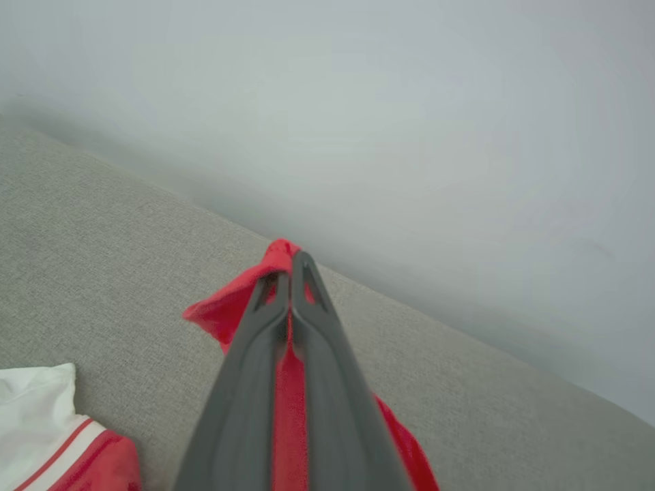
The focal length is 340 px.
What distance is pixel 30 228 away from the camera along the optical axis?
279mm

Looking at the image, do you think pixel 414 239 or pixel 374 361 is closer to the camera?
pixel 374 361

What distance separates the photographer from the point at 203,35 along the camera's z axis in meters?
0.346

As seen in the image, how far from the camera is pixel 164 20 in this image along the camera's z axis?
346 millimetres

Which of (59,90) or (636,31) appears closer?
(636,31)

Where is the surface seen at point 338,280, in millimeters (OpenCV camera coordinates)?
(10, 36, 352)

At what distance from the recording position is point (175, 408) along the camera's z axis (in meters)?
0.226

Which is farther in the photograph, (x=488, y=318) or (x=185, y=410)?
(x=488, y=318)

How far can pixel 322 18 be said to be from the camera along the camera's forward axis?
0.994 ft

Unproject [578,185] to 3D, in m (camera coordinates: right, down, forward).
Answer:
(0.238, -0.057, 0.340)

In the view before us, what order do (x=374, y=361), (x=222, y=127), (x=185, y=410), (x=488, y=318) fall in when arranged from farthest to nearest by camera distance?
(x=488, y=318), (x=222, y=127), (x=374, y=361), (x=185, y=410)

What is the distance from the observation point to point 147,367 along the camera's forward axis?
236 millimetres

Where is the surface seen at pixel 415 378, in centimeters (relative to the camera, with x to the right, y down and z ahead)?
(7.5, 11.5, 29.9)

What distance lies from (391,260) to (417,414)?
0.248 meters

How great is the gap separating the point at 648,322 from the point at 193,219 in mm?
540

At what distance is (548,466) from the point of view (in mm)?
285

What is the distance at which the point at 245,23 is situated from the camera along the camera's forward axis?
1.067 ft

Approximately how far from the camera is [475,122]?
32.9 centimetres

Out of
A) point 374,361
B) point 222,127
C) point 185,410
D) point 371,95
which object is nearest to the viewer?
point 185,410

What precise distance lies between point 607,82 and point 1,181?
0.568 m

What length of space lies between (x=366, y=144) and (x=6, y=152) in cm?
41.6

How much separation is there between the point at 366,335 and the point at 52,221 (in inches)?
12.64

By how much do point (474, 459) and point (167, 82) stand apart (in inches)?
20.04
